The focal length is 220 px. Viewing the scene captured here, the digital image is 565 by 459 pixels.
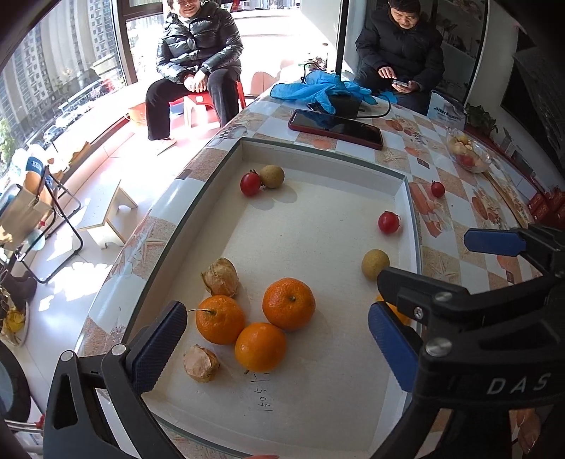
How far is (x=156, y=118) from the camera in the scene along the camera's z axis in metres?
1.01

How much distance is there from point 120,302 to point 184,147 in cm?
134.1

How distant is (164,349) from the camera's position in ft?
0.25

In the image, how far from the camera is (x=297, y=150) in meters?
0.24

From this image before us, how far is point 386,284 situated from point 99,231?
41.42 inches

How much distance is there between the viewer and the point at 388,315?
8.2cm

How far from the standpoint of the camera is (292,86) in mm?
363

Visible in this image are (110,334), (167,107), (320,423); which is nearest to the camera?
(320,423)

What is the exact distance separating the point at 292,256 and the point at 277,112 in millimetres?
302

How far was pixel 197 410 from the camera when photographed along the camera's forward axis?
0.12 metres

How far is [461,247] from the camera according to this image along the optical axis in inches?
8.12

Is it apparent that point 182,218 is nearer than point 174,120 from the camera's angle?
Yes

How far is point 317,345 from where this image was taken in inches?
5.95

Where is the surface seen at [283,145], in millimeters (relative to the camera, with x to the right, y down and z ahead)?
(7, -113, 240)

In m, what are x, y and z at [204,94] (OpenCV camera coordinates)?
(-0.470, -0.947, 1.113)

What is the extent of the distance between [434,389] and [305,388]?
0.12 metres

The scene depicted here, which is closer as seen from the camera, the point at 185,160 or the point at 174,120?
the point at 185,160

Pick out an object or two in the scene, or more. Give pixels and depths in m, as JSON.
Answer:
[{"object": "shallow white tray", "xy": [318, 160], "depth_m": 0.241}, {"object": "phone", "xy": [335, 129], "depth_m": 0.316}]
